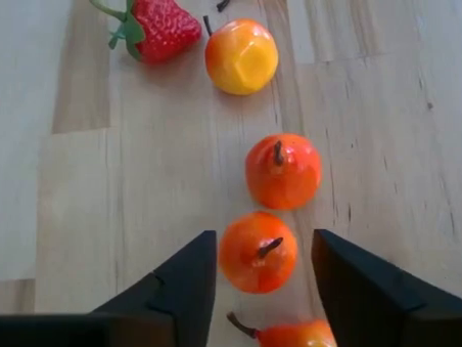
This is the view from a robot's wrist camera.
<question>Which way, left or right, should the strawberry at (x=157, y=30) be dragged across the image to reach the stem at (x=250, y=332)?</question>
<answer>right</answer>
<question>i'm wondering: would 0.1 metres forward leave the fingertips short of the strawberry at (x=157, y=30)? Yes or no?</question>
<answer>No</answer>
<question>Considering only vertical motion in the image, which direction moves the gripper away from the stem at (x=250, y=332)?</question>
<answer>up</answer>
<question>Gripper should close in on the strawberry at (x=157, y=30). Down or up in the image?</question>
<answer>up</answer>
